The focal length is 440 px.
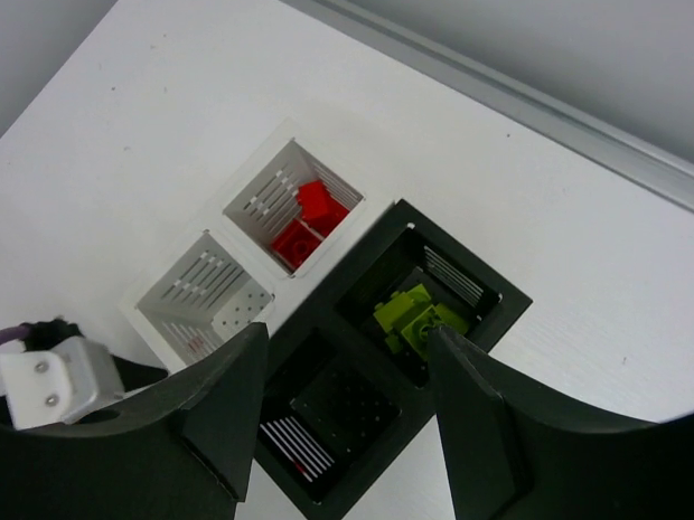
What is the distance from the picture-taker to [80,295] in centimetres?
47.7

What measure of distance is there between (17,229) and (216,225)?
0.353 m

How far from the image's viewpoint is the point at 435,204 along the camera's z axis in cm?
42.6

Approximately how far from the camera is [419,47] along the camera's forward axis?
48.8cm

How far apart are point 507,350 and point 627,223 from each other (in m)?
0.158

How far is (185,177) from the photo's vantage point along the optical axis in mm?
490

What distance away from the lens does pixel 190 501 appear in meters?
0.077

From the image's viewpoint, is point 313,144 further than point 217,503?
Yes

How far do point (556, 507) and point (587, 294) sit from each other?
0.367 metres

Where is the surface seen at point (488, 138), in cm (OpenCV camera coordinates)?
(13.9, -12.0, 43.2)

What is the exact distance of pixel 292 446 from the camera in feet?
1.004

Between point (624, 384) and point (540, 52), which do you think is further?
point (540, 52)

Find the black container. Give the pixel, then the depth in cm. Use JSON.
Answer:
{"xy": [503, 292], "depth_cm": 26.7}

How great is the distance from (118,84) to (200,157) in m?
0.164

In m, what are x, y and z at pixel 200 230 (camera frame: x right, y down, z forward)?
(-0.105, -0.021, 0.320)

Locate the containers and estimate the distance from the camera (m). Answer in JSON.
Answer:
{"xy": [202, 285], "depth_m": 0.363}

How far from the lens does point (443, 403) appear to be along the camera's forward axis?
0.122 metres

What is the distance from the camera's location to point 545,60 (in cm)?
41.2

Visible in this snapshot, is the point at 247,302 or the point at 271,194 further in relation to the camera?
the point at 247,302
